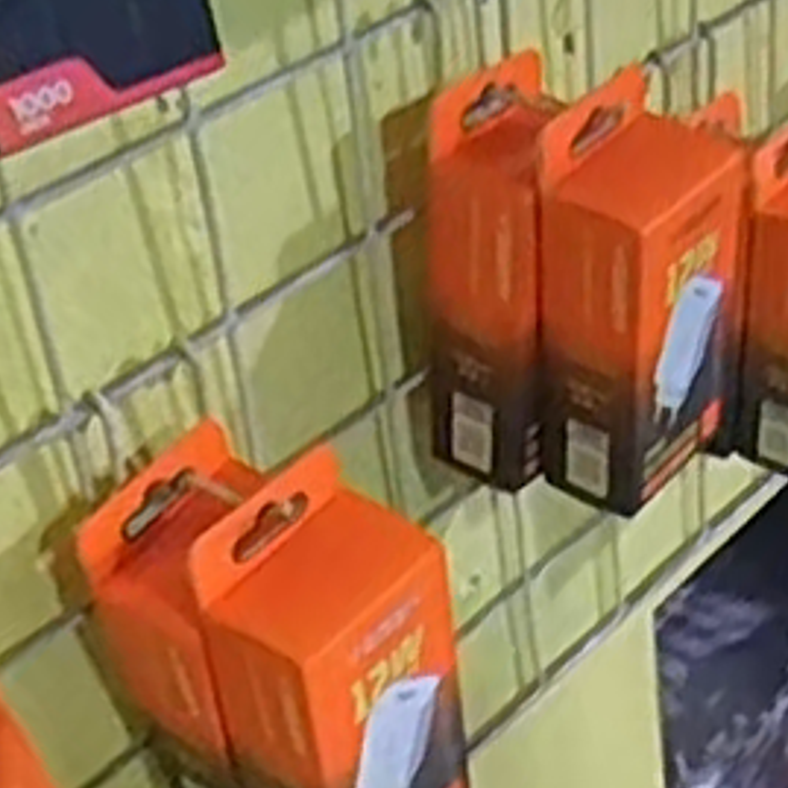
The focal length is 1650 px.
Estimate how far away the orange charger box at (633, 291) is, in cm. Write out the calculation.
Edges: (633, 68), (633, 517)
Physical size: about 13.7 cm
Size in the image = 517 - 68 = 449 px
Distance = focal length * physical size / size in the image = 1650 * 13.7 / 449 = 50.3 cm
